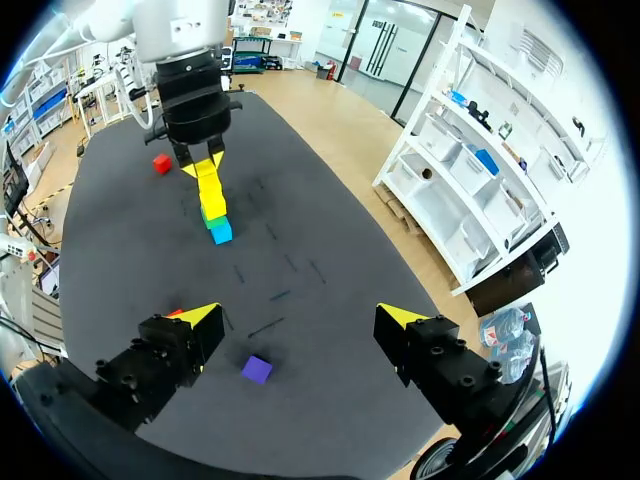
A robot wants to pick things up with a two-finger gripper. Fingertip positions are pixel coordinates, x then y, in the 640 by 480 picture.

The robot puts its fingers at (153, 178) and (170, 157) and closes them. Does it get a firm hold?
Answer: Yes

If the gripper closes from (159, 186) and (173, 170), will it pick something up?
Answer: No

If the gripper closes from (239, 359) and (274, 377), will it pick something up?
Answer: Yes

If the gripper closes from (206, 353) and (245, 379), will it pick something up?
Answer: No

